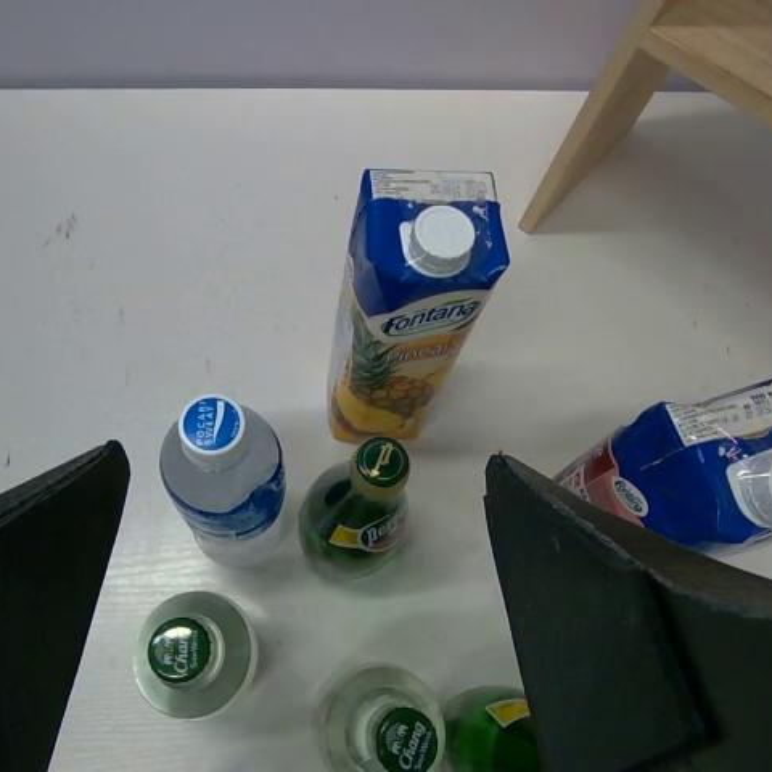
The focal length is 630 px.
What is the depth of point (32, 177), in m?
0.58
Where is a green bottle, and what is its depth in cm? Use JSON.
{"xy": [354, 507], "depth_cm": 33.4}
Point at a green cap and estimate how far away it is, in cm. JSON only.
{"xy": [404, 739], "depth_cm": 26.6}
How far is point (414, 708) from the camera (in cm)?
27.6
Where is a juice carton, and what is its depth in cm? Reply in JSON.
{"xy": [425, 261], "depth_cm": 29.3}
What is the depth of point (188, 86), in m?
0.65
